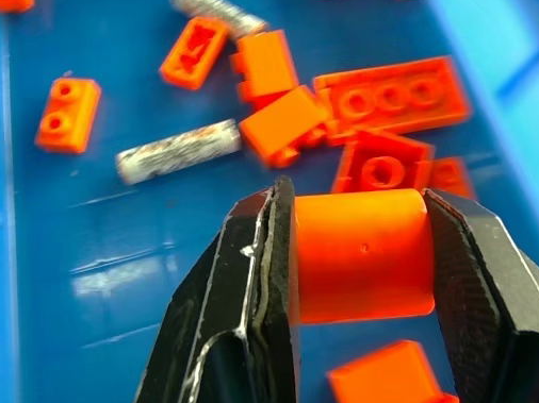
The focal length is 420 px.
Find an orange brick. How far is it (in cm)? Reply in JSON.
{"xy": [65, 124], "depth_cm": 16.5}
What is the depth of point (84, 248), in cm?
16.0
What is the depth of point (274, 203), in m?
0.084
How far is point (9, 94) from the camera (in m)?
0.182
